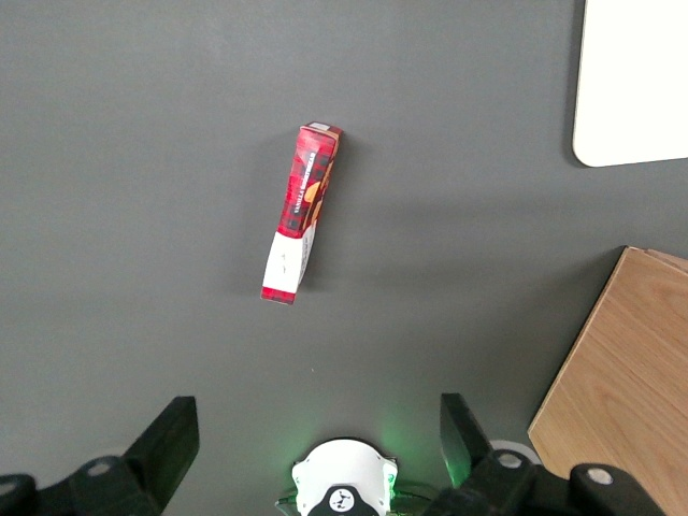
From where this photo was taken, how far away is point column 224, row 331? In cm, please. 64.9 centimeters
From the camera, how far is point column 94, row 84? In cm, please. 51.8 centimeters
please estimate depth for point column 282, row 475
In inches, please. 30.0 inches
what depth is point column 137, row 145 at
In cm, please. 54.6 centimeters
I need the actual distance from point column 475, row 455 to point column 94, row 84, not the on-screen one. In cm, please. 60.3 centimeters
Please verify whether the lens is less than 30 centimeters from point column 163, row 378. No
